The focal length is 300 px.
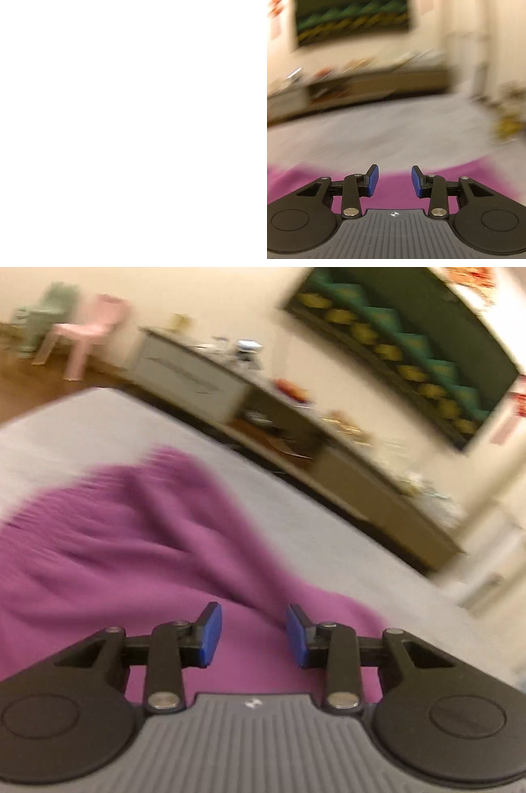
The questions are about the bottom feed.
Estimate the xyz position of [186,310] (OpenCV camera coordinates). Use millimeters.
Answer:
(-427, -1275, 1362)

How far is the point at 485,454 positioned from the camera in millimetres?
1595

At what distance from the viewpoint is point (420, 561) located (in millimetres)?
1696

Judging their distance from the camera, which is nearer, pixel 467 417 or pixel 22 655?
pixel 22 655

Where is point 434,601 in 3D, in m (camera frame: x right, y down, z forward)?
(0.369, 0.149, 0.557)

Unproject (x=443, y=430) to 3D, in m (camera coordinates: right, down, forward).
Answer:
(1.083, -0.607, 1.507)

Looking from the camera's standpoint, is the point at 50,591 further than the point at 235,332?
No

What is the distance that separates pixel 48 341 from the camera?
1200mm

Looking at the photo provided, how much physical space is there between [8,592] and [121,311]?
1931mm

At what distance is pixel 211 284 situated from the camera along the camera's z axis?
1261 mm

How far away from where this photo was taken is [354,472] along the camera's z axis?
4.814ft

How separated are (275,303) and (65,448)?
1.59 meters

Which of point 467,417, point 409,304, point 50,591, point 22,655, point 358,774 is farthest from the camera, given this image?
point 467,417

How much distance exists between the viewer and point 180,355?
123.3 cm

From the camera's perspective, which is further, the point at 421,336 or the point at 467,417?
the point at 467,417

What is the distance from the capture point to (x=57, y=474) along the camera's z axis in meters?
0.24

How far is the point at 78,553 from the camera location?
0.20 metres

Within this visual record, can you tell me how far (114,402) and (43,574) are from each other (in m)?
0.33

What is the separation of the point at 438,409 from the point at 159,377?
153.9 centimetres

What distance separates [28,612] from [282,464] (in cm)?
141.0

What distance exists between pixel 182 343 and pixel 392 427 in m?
1.27

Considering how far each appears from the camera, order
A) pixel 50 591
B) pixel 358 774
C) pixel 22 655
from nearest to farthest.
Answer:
pixel 358 774 → pixel 22 655 → pixel 50 591

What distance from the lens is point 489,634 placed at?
0.68 m
